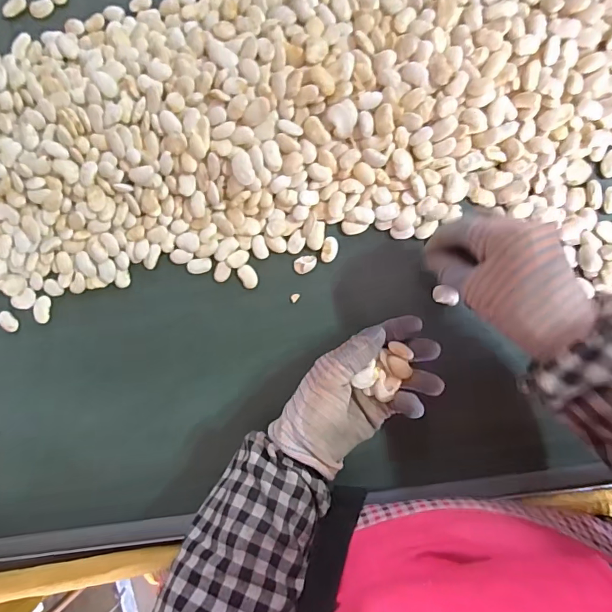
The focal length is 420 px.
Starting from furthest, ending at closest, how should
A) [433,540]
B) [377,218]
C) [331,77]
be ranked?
[377,218] → [331,77] → [433,540]

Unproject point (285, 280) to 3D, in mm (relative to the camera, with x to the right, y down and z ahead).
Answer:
(-22, -24, 420)

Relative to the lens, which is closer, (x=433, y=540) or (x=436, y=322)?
(x=433, y=540)

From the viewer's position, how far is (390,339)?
0.389 m

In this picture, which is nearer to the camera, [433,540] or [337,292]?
[433,540]

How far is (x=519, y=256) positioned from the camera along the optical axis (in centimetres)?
29.3

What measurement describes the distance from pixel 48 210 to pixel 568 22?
50.3 cm

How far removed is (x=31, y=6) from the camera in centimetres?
41.0

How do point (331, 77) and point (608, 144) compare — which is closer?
point (331, 77)

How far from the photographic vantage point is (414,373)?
1.256 feet

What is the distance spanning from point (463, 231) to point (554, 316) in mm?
87

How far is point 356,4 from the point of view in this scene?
1.288ft

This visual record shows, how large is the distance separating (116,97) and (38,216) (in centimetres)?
14.0

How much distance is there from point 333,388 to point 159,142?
0.277 metres

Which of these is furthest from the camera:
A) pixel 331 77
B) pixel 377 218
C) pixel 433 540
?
pixel 377 218

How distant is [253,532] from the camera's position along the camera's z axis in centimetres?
32.0

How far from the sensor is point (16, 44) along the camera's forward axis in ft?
1.347

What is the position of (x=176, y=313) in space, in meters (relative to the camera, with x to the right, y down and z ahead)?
(-0.137, 0.009, 0.430)

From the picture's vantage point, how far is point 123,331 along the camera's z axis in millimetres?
434

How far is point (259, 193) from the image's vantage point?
15.73 inches

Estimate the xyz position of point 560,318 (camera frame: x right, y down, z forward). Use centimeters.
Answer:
(16.7, 0.9, 28.9)

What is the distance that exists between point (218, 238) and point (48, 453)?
12.10 inches

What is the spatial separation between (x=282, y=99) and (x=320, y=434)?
29.7cm
